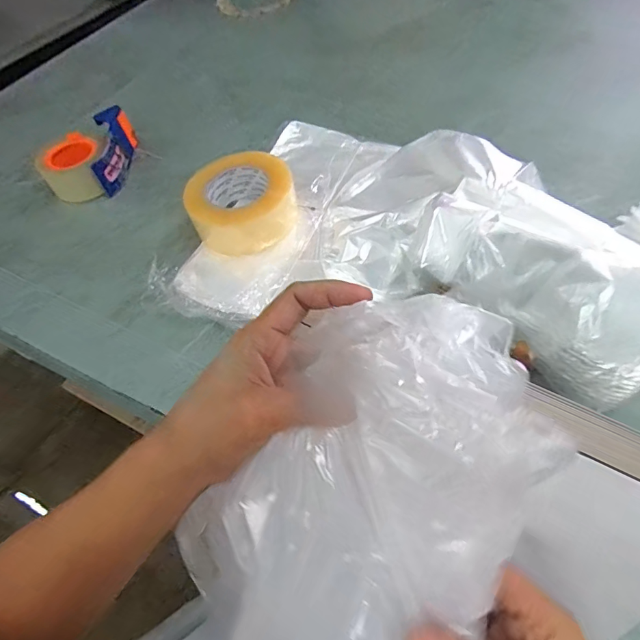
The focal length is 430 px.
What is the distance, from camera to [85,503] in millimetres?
263

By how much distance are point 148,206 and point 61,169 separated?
0.15m

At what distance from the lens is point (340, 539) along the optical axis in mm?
219

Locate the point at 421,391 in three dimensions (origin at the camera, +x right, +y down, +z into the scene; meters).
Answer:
(0.040, 0.028, 0.170)

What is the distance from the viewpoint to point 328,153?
625 millimetres

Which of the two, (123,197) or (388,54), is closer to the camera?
(123,197)

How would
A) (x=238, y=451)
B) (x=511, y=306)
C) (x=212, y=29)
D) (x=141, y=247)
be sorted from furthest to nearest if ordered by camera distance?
(x=212, y=29) → (x=141, y=247) → (x=511, y=306) → (x=238, y=451)

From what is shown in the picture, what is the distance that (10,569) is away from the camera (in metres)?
0.27

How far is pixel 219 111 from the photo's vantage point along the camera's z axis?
2.593ft

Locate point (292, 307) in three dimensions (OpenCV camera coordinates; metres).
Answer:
(-0.015, -0.007, 0.234)

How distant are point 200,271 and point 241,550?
361 mm

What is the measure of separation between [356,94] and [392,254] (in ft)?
1.51

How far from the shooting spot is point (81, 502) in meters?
0.27

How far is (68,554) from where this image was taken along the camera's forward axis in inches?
10.30

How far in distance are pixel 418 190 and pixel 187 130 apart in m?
0.49

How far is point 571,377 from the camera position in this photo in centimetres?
37.0

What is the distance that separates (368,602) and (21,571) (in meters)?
0.22

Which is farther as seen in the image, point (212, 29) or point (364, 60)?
point (212, 29)

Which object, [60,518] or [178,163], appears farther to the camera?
[178,163]

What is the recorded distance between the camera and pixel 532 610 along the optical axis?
0.660 feet

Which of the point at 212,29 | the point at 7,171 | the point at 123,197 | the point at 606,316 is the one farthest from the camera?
the point at 212,29

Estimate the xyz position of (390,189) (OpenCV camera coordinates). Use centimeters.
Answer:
(8.8, -16.2, 52.7)

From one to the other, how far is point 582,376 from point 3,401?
1870mm
